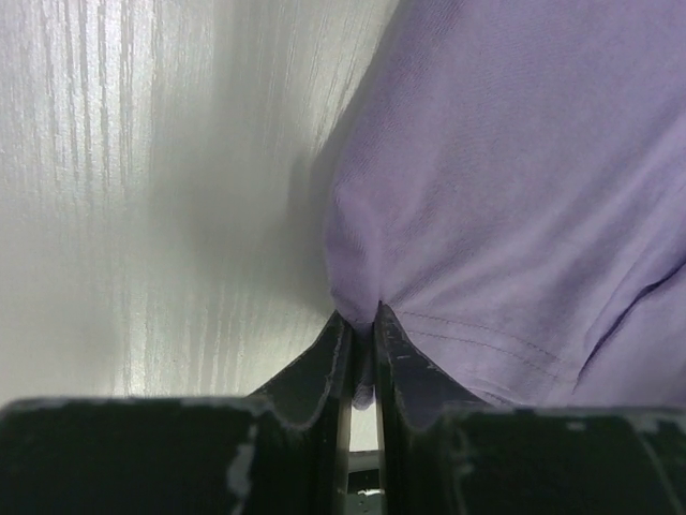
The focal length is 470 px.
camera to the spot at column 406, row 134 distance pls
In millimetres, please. ~123mm
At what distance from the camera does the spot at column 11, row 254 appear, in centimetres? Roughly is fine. ~12cm
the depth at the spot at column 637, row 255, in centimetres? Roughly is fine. ~17cm
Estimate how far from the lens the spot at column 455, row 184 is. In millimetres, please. ~136mm
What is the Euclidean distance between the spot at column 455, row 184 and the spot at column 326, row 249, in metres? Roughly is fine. ~0.04m
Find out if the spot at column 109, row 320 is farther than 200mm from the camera no
